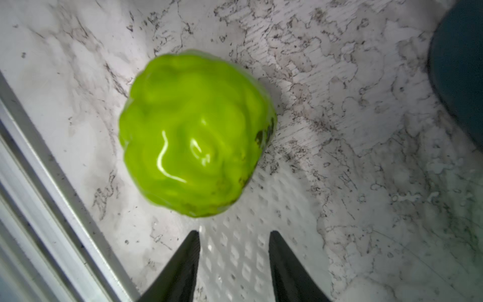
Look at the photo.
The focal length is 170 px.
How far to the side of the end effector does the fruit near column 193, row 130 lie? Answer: My estimate is 17 mm to the left.
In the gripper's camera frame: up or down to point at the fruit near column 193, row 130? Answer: In the picture, up.
